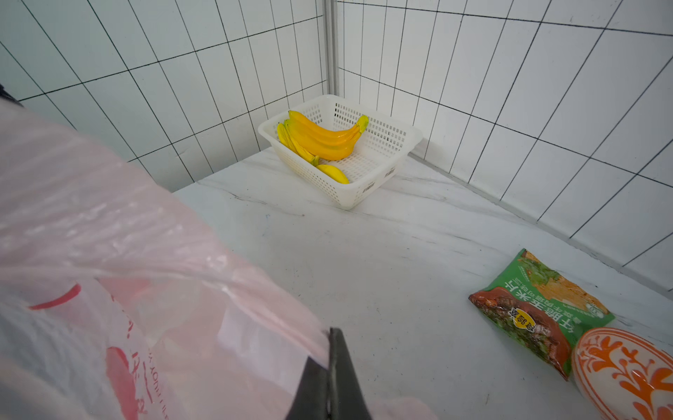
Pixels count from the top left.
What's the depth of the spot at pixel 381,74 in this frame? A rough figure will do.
66 centimetres
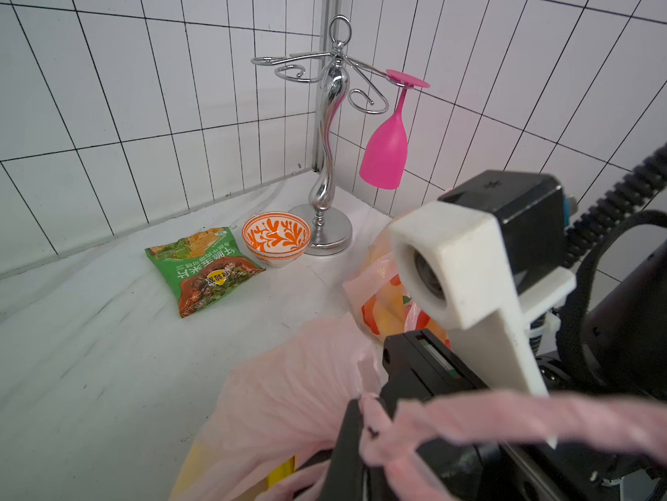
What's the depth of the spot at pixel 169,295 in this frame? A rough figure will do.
44 centimetres
